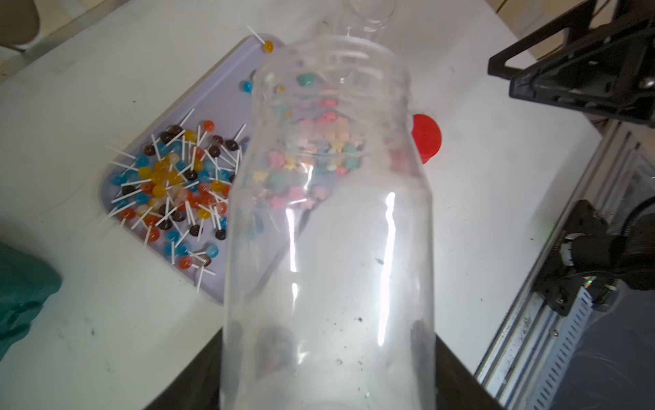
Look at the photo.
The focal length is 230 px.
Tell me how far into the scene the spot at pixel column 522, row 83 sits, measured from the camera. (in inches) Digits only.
7.2
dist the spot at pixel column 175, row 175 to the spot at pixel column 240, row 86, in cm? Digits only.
14.4
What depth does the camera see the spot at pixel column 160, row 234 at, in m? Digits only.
0.278
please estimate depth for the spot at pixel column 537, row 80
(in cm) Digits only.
17.8
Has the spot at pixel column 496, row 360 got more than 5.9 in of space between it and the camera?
yes
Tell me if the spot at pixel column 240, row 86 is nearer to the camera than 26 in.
yes
